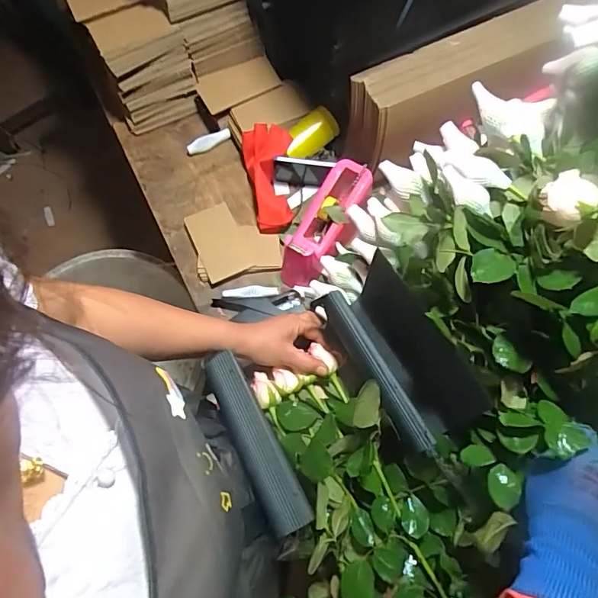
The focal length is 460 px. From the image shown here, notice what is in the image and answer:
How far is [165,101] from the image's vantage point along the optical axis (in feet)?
2.927

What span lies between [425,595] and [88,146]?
3.897 feet

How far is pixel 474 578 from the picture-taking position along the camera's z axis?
0.568 m

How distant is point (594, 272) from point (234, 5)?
2.522ft

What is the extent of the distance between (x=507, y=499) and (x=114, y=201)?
119.9cm

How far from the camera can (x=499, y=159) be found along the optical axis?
52.1 cm

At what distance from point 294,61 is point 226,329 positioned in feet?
1.674

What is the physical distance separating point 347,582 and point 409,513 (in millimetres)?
105

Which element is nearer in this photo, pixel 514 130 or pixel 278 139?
pixel 514 130

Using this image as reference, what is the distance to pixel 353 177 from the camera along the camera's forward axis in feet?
2.430

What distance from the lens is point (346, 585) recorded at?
527mm

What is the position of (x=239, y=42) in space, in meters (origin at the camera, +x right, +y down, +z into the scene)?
(-0.116, -0.497, 0.887)

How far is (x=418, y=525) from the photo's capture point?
0.528 m

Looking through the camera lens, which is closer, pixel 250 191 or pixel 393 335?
pixel 393 335

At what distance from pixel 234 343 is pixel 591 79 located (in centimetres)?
49.2

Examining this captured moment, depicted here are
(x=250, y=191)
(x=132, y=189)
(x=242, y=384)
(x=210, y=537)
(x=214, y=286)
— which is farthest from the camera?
(x=132, y=189)

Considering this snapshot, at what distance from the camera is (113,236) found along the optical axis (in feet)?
4.383

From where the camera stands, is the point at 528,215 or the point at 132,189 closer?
the point at 528,215

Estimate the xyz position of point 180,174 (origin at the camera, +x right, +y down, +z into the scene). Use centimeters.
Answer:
(-22.9, -24.0, 88.3)

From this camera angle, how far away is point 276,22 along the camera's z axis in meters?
0.802

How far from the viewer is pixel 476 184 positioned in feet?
1.743

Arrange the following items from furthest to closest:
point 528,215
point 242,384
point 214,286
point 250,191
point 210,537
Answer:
point 250,191 → point 214,286 → point 242,384 → point 528,215 → point 210,537

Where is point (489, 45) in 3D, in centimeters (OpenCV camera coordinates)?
(27.8, -37.0, 66.9)
